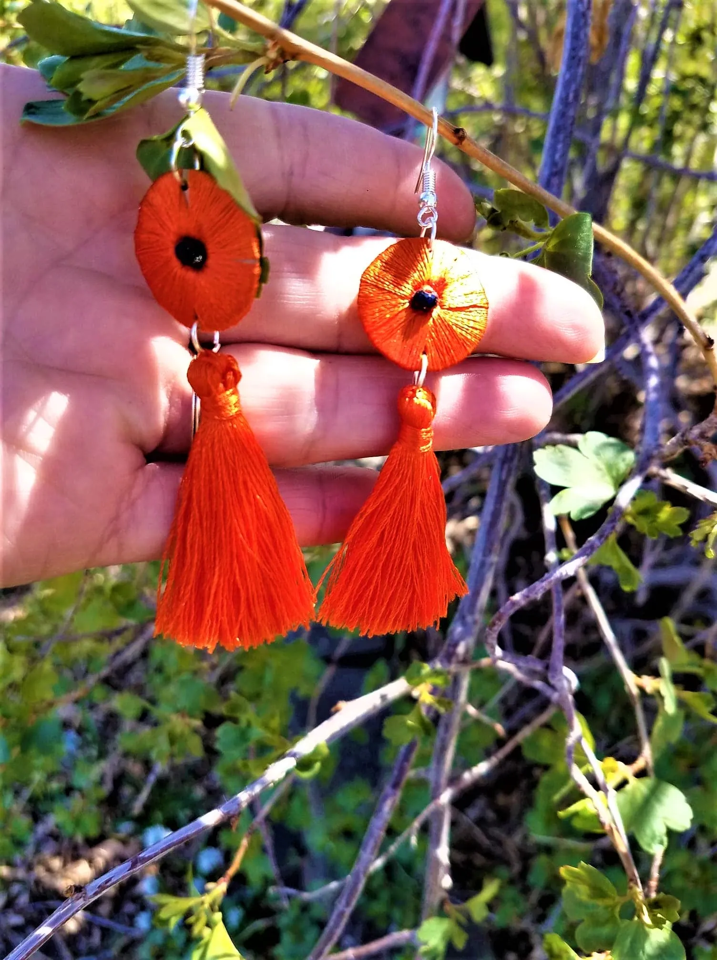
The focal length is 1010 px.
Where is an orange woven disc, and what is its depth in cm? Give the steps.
Position in the image: (198, 251)
Edge pixels: (167, 174), (227, 327)
Size in pixels = sqrt((227 - 167)^2 + (327 - 174)^2) = 164 px
True size ≈ 2.4 cm
Depth = focal length * true size / size in pixels = 1010 * 2.4 / 164 = 14.8 cm
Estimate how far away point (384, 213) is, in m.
0.175
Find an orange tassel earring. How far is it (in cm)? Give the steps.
Position in the image: (226, 458)
Edge pixels: (192, 55), (240, 645)
Size in pixels = sqrt((240 - 192)^2 + (645 - 55)^2) = 592 px
True size ≈ 9.3 cm
Depth = focal length * true size / size in pixels = 1010 * 9.3 / 592 = 15.9 cm
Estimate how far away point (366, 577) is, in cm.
16.4
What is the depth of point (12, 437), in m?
0.161
